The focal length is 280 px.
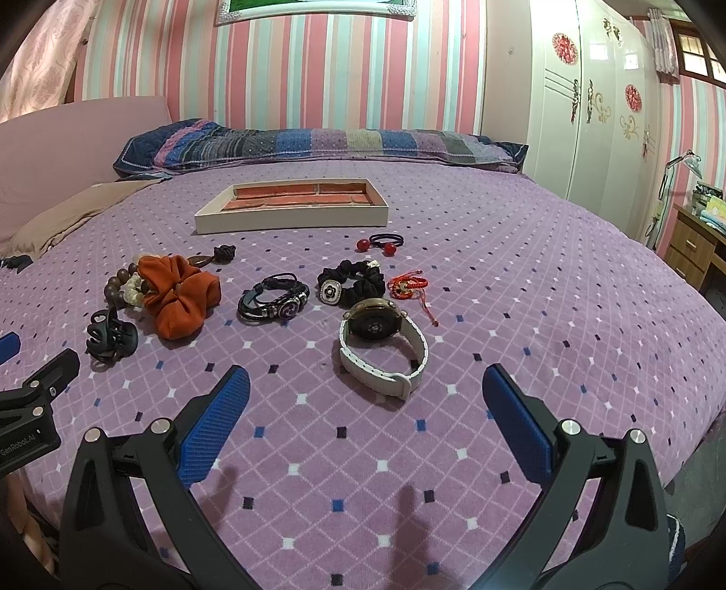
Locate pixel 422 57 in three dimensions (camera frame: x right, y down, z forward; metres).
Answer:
(0.404, -1.593, 1.367)

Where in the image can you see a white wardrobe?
[592,117]

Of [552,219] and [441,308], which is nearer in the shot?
[441,308]

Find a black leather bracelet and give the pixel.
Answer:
(275, 297)

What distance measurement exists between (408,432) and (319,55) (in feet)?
6.69

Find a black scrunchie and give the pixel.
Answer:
(350, 284)

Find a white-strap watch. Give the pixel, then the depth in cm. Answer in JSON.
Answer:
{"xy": [382, 341], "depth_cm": 23.2}

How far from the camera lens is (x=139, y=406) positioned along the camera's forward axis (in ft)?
0.52

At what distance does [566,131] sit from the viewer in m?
1.12

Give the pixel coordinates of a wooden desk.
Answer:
(697,240)

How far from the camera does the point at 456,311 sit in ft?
0.87

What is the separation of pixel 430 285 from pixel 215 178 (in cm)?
92.8

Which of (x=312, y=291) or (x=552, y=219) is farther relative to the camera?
(x=552, y=219)

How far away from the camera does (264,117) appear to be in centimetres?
154.0

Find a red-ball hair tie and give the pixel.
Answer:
[382, 242]

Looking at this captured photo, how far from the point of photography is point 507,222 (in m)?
0.53

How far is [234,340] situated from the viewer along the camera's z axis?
220 mm

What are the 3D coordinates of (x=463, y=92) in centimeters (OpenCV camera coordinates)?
(70.7, -141.3, 151.5)

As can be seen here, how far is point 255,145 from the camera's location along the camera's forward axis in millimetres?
1109

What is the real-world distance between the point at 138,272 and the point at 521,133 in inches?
68.16

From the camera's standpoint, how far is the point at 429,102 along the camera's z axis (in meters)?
1.56

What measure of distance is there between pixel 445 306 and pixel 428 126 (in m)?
1.86

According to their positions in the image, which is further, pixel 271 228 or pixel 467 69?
pixel 467 69
